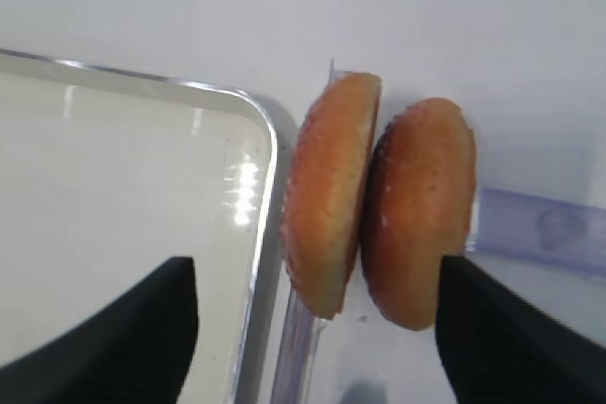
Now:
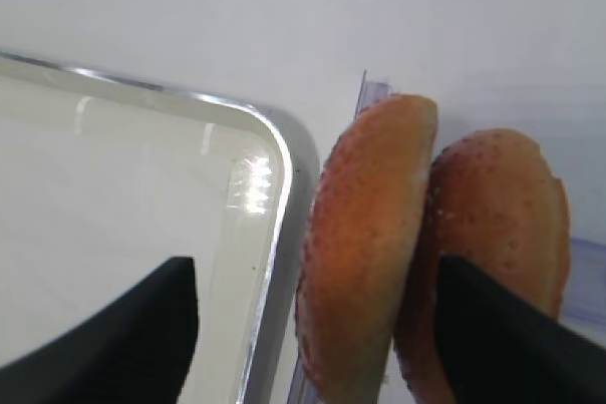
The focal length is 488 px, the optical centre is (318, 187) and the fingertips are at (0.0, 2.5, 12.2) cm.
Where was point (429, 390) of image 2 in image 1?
[388, 297]
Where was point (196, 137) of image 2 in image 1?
[188, 121]
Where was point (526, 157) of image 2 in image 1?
[447, 115]
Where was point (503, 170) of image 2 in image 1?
[430, 124]
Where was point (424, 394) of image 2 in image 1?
[385, 302]
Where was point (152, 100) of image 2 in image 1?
[150, 89]
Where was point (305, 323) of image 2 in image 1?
[289, 242]
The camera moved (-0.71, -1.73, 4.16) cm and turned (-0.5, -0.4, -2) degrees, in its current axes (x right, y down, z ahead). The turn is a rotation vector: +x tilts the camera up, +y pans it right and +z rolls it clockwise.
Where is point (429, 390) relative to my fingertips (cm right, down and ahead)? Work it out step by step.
Same point in image 1: (388, 297)
Lens distortion: small
With the camera's turn undone = (388, 297) rotated by (0.5, 0.4, 2) degrees = (388, 295)
Disparity in y = 295 - 390 = -95 px
Pixels from centre = 295 - 187 = 108 px
Depth = (focal length * move down - pixels from centre * move ahead) / disparity = (488 * (-1.73) - 108 * 4.16) / (-95) = (-844.24 - 449.28) / (-95) = -1293.52 / (-95) = 13.6 cm
Right of the camera = (x - centre x) * depth / focal length = (429 - 318) * 13.6 / 488 = 3.1 cm
Down from the camera = (y - centre y) * depth / focal length = (390 - 187) * 13.6 / 488 = 5.7 cm
Offset = (right, down, depth) - fingertips = (3.1, 5.7, 13.6) - (0.0, 2.5, 12.2) = (3.1, 3.2, 1.4) cm
Is that point where the fingertips would close? no
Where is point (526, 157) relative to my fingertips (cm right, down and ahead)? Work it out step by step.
Same point in image 1: (447, 115)
Lens distortion: small
With the camera's turn undone = (447, 115) rotated by (0.5, 0.4, 2) degrees = (453, 115)
Disparity in x = 453 - 526 = -73 px
Pixels from centre = 453 - 318 = 135 px
Depth = (focal length * move right - pixels from centre * move ahead) / disparity = (488 * (-0.71) - 135 * 4.16) / (-73) = (-346.48 - 561.6) / (-73) = -908.08 / (-73) = 12.4 cm
Right of the camera = (x - centre x) * depth / focal length = (526 - 318) * 12.4 / 488 = 5.3 cm
Down from the camera = (y - centre y) * depth / focal length = (157 - 187) * 12.4 / 488 = -0.8 cm
Offset = (right, down, depth) - fingertips = (5.3, -0.8, 12.4) - (0.0, 2.5, 12.2) = (5.3, -3.3, 0.2) cm
Is that point where the fingertips would close? no
